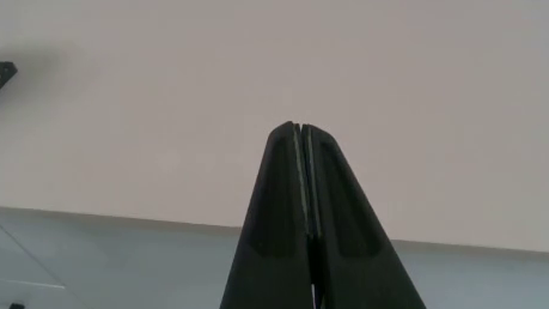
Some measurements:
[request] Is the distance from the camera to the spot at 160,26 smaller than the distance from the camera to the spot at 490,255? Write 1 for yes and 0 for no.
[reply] 0
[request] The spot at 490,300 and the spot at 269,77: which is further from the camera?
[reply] spot at 269,77
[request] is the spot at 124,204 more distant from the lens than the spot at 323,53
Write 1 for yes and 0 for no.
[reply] 0
